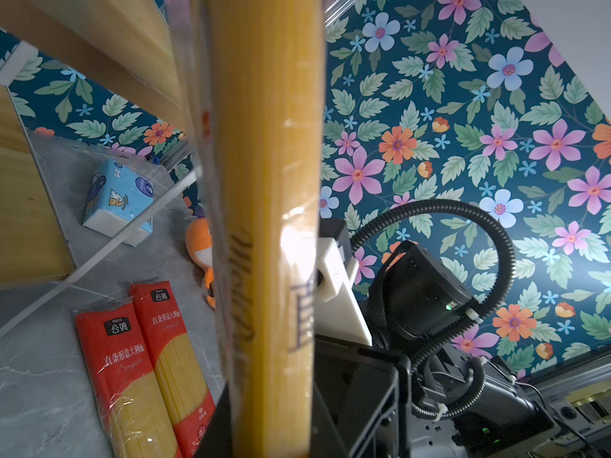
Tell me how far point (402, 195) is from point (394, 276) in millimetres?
528

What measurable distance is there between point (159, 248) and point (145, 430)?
0.328 metres

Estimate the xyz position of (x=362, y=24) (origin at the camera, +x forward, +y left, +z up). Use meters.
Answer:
(0.690, -0.139, 0.493)

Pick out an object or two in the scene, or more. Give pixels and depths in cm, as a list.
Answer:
- blue-and-white tissue pack (119, 198): 41.6 cm

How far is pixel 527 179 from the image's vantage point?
675 millimetres

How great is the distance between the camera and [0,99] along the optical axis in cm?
21.0

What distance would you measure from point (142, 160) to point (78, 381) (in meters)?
0.552

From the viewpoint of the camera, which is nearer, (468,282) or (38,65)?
(38,65)

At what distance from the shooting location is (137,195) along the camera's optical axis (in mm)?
463

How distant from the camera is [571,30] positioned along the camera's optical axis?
0.646 meters

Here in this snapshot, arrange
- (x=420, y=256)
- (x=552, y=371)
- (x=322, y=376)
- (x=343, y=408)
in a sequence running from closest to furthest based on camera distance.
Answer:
(x=343, y=408), (x=322, y=376), (x=420, y=256), (x=552, y=371)

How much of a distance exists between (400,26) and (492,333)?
0.760 metres

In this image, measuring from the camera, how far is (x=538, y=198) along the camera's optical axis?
675 millimetres

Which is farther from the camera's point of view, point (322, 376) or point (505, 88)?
point (505, 88)

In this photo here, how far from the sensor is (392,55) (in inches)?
27.09

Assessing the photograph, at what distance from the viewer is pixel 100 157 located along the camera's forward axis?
1.666 feet

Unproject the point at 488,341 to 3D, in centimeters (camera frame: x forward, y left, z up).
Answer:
(72.0, -45.9, -27.1)

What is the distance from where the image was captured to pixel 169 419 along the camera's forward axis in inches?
13.82
